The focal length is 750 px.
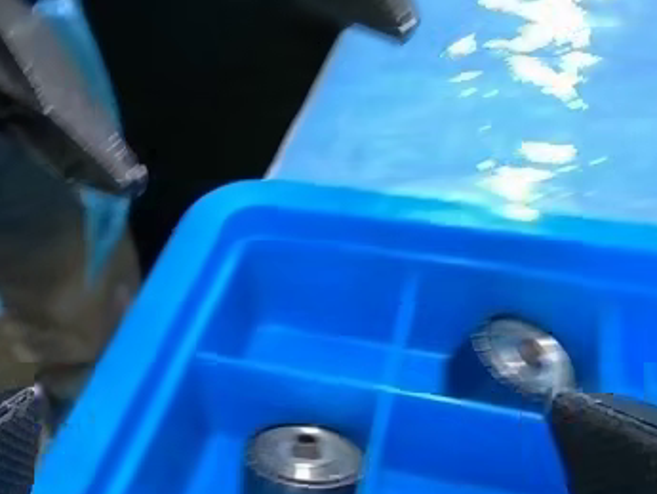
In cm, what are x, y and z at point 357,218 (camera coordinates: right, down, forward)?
(0.8, -0.8, 22.6)

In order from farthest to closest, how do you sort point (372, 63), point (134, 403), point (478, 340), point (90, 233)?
1. point (90, 233)
2. point (372, 63)
3. point (478, 340)
4. point (134, 403)

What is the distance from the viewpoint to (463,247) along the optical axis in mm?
224

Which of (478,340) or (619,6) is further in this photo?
(619,6)

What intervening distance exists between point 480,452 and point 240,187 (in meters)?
0.11

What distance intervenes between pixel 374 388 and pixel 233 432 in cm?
4.7

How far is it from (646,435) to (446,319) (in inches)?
5.94

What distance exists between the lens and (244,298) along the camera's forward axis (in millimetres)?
242

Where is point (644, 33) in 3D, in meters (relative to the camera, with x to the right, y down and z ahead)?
(0.174, -0.118, 0.466)

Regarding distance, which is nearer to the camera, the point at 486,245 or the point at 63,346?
the point at 486,245

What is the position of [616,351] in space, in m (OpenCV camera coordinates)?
(0.078, 0.029, 0.216)

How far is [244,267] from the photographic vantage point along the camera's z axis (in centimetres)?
24.0

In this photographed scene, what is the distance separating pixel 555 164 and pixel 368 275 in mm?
161

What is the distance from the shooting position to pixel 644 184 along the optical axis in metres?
0.35

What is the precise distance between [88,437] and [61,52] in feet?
0.29

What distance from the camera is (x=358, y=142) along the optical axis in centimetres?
37.4

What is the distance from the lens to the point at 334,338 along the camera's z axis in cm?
24.6

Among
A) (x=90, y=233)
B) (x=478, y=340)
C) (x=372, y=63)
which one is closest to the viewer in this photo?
(x=478, y=340)

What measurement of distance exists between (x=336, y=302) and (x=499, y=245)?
0.171 ft

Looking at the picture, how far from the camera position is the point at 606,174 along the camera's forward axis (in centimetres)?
35.5

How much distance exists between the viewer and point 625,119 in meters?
0.39

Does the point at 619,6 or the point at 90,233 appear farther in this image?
the point at 90,233

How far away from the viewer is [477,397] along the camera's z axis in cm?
21.5
